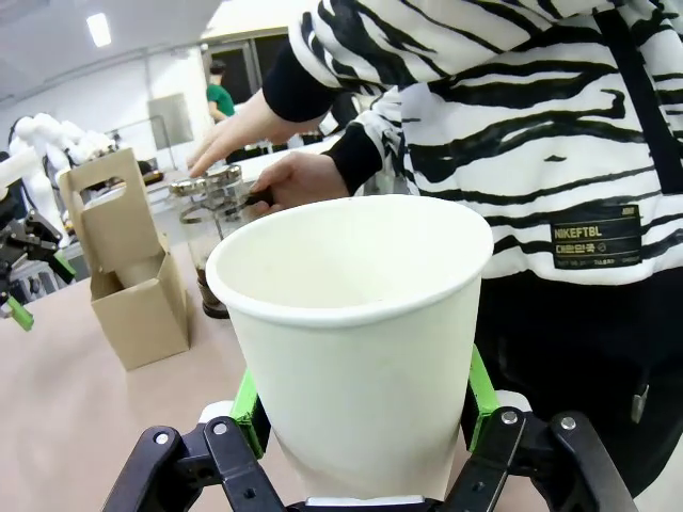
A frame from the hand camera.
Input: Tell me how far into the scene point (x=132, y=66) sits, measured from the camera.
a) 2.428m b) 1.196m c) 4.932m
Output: c
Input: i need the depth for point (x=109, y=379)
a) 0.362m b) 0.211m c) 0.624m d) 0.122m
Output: a
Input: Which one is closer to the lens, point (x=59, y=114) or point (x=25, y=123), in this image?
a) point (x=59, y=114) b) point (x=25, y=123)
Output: b
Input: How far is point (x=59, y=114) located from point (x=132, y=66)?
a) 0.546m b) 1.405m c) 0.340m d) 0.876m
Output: b
